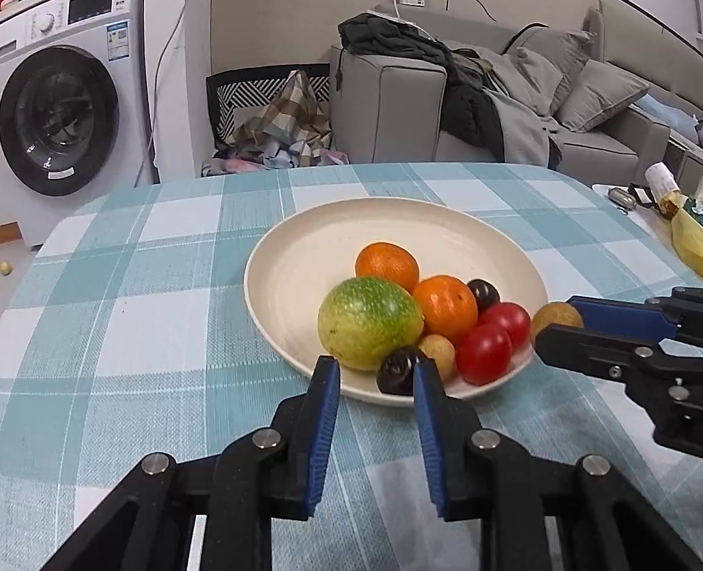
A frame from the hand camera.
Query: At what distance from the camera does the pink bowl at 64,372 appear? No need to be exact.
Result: I can't answer that: there isn't a pink bowl in the photo.
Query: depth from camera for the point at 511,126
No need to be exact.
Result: around 109 cm
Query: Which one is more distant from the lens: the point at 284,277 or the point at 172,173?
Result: the point at 172,173
